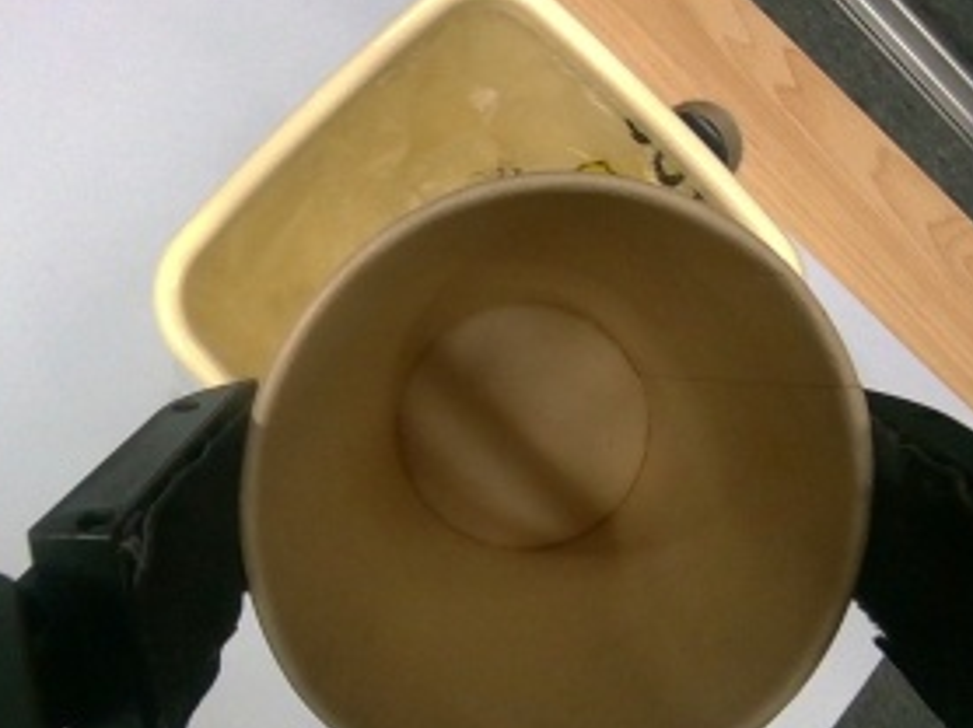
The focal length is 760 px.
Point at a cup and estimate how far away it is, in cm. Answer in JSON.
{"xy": [547, 502], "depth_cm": 16.2}
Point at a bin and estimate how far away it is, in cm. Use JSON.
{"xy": [425, 169], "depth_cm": 32.4}
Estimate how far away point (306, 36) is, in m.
0.37
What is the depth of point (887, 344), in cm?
40.7
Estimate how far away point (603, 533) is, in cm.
15.3
